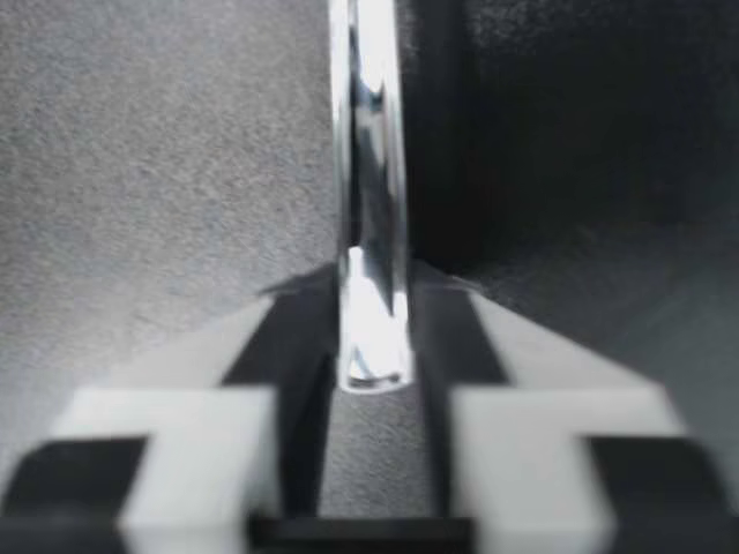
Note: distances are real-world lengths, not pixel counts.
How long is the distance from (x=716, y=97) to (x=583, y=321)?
49 millimetres

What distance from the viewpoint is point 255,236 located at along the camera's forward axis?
15.7 centimetres

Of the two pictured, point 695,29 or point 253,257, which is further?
point 253,257

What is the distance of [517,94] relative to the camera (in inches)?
5.08

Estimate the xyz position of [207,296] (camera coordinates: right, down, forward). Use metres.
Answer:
(-0.036, 0.002, 0.168)

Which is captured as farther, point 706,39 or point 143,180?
point 143,180

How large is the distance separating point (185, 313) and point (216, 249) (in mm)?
21

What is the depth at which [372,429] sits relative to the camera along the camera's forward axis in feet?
0.572

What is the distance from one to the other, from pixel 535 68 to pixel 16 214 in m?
0.121

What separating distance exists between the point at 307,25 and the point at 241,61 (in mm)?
15

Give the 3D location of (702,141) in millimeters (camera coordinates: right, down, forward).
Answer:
(57, -25, 125)

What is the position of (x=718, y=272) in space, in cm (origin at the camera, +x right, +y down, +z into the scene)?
(6.5, -0.3, 13.5)

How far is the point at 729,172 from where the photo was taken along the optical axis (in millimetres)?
126

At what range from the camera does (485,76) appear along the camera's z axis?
129 mm

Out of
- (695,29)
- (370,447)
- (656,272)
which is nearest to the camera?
(695,29)

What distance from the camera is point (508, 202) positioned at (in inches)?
5.49

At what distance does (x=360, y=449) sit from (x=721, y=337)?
3.31 inches

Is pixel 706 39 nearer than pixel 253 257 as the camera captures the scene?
Yes

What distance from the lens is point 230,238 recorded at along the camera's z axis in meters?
0.159

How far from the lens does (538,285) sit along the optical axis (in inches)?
5.76

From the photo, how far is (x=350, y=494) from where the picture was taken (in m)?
0.187

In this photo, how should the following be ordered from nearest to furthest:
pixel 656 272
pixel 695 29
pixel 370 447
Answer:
pixel 695 29 → pixel 656 272 → pixel 370 447

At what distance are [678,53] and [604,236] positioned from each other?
0.113 feet
